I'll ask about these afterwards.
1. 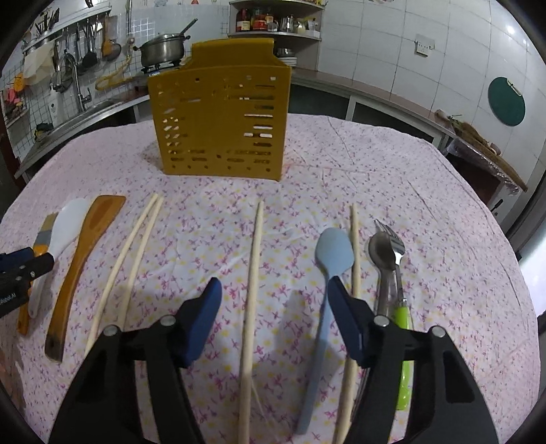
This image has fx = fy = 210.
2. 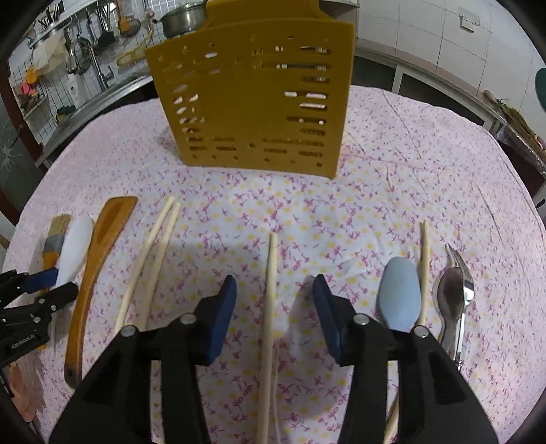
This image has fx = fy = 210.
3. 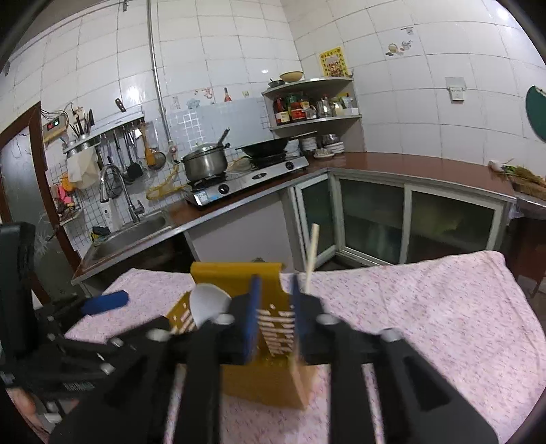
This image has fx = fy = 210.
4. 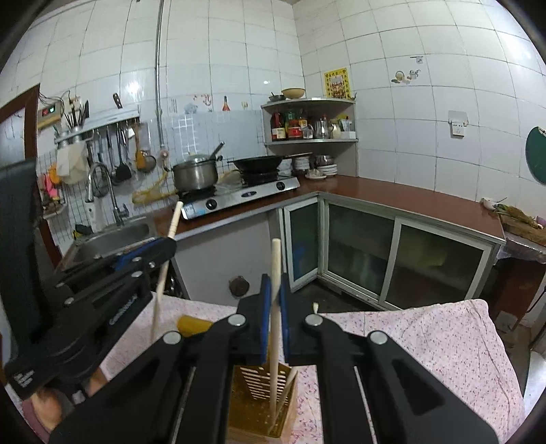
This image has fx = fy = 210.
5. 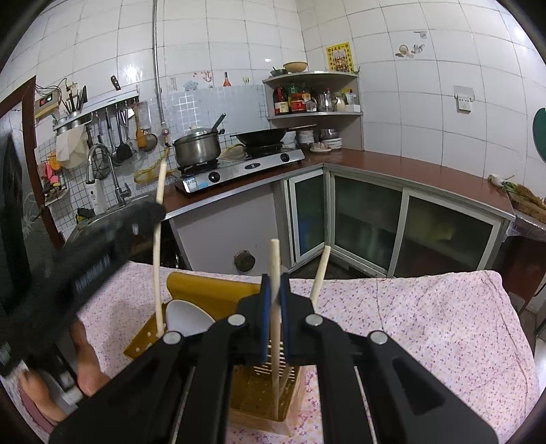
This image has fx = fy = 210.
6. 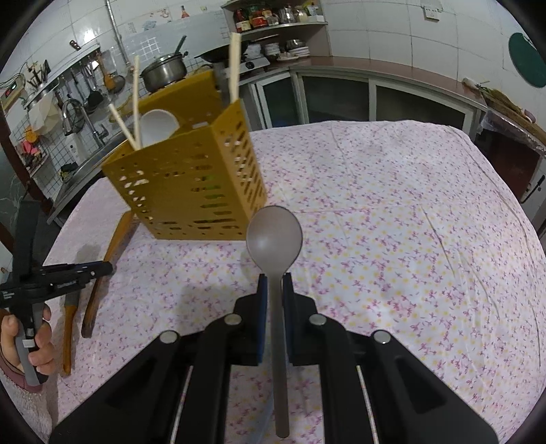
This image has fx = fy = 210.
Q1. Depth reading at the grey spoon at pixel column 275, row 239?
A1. approximately 0.126 m

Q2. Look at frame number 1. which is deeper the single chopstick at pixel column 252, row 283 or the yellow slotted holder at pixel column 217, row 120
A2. the yellow slotted holder

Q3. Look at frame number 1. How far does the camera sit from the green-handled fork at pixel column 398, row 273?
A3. approximately 0.159 m

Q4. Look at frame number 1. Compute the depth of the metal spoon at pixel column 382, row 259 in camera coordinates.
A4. approximately 0.169 m

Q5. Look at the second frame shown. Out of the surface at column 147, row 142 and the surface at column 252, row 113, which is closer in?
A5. the surface at column 252, row 113

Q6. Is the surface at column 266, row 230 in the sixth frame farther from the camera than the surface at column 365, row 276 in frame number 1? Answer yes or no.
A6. no

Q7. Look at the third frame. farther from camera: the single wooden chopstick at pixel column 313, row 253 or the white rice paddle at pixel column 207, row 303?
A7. the white rice paddle

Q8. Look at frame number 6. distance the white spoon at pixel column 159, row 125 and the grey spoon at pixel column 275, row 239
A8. approximately 0.196 m

